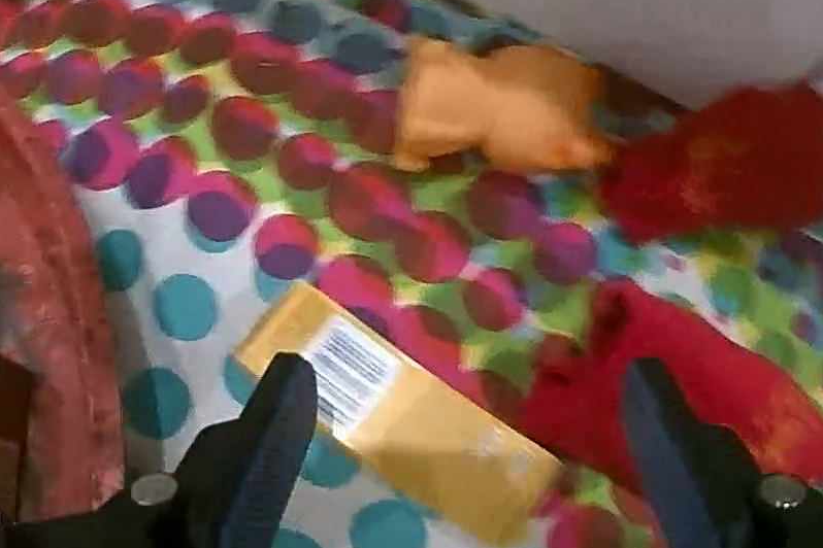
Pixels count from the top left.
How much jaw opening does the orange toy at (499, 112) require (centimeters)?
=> about 4.6 centimeters
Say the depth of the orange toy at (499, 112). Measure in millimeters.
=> about 225 millimeters
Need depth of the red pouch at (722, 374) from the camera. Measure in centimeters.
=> about 17.2 centimeters
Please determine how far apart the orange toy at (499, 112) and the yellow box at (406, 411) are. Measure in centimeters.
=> about 11.3 centimeters
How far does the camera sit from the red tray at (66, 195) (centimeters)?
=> about 17.9 centimeters
